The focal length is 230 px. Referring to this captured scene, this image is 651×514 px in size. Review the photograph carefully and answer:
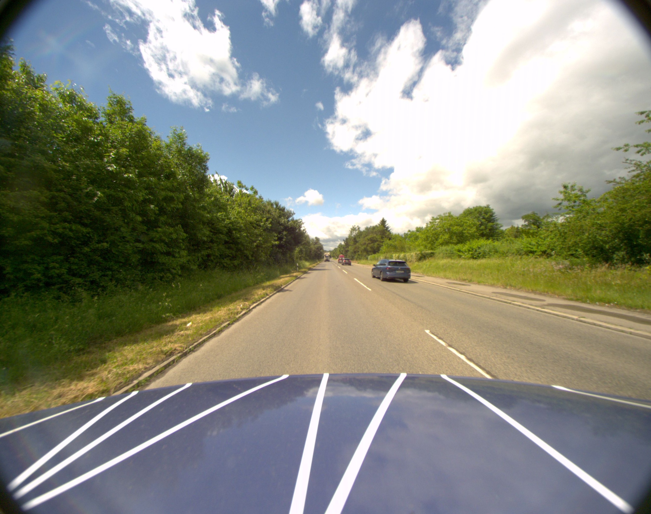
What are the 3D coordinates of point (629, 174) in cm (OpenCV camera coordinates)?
(1474, -412, 1113)

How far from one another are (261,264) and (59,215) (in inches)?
676

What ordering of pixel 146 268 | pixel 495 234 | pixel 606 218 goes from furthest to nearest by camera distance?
pixel 495 234 > pixel 606 218 > pixel 146 268

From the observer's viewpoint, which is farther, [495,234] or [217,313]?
[495,234]

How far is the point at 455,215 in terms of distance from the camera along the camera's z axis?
121 feet

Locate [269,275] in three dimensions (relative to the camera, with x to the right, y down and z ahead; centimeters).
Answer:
(-454, 123, 1799)

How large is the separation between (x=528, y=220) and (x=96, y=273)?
298ft

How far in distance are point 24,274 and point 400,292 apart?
11858 millimetres

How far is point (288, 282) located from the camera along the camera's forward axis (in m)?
14.4

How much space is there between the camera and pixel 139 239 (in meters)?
8.52

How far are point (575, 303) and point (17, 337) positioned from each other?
47.7ft

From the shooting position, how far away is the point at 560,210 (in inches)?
505

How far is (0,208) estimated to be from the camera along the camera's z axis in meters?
4.78

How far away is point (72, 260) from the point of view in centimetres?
633

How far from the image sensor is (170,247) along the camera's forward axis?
994 cm

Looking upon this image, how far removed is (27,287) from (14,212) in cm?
193

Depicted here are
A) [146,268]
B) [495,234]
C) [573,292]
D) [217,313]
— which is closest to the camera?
[217,313]

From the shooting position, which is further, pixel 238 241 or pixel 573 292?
pixel 238 241

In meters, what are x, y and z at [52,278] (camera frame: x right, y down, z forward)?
(-7.12, 0.48, 5.92)

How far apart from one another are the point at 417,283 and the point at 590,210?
8.85 metres

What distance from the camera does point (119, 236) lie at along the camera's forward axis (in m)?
7.10

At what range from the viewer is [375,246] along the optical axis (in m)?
65.6
